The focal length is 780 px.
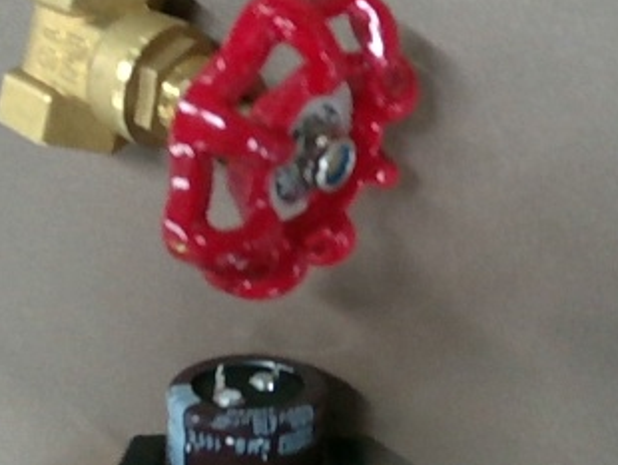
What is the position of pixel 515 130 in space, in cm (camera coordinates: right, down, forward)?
(3.6, -1.8, 13.6)

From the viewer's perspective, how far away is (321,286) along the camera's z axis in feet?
0.506

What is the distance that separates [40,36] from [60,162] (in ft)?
0.121

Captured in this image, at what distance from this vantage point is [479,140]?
138 millimetres

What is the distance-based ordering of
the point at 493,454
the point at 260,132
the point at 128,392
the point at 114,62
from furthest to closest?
1. the point at 128,392
2. the point at 493,454
3. the point at 114,62
4. the point at 260,132

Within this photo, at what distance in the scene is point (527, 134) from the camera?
136 millimetres

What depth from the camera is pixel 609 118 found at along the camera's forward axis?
0.131 meters

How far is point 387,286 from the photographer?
150mm

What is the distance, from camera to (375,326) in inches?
6.01

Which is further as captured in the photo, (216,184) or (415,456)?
(415,456)

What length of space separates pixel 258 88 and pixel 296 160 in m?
0.013

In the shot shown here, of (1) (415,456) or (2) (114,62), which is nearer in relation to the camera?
(2) (114,62)

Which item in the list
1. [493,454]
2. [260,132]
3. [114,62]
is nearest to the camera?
[260,132]

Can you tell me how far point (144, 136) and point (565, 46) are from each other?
0.073m

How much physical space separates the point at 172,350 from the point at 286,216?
0.063 meters

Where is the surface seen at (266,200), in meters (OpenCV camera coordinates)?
(-0.006, -0.005, 0.111)

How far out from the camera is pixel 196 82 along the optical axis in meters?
0.101

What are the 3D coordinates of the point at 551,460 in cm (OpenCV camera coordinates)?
(4.6, 4.3, 14.7)

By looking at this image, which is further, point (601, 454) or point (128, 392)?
point (128, 392)

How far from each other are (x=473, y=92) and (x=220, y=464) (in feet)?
0.259

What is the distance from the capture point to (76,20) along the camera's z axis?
13.2 cm

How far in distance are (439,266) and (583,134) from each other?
0.035m

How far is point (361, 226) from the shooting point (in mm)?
149
